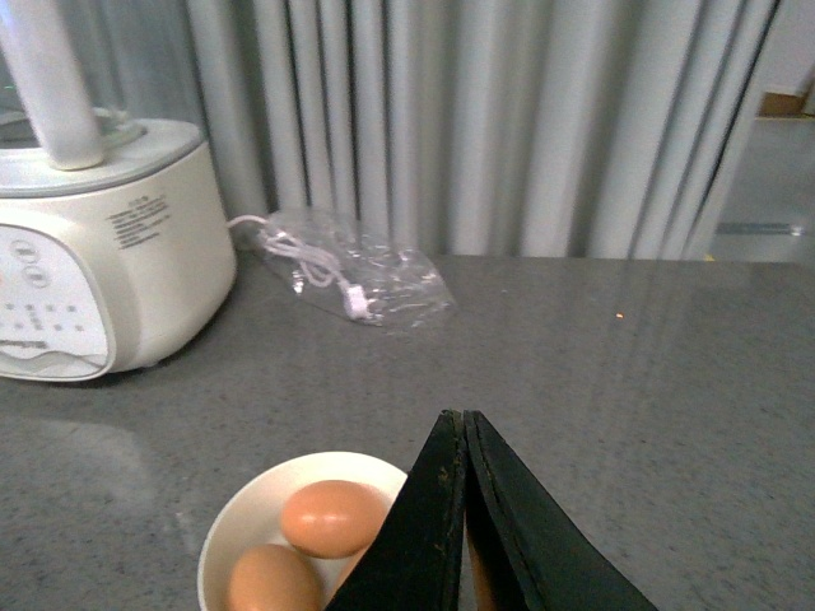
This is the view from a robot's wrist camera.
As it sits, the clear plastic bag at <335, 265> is 0.056 m tall.
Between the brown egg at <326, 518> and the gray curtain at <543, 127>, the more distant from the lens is the gray curtain.
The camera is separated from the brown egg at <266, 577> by 0.239 m.
